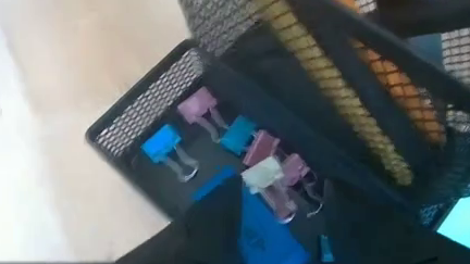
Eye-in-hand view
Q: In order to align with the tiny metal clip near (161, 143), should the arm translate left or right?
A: The tiny metal clip near (161, 143)? left.
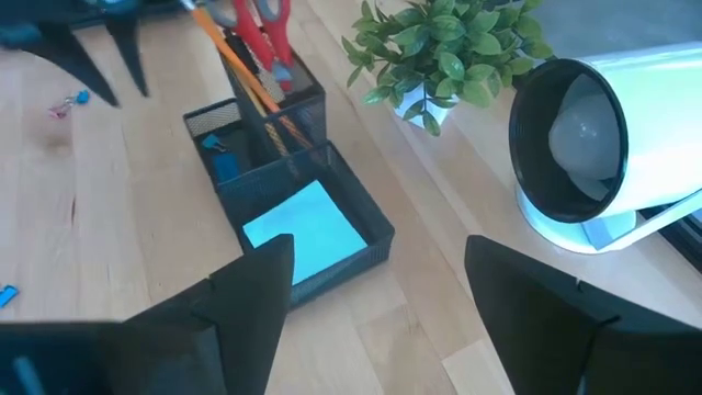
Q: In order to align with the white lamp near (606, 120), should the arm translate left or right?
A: The white lamp near (606, 120)? right.
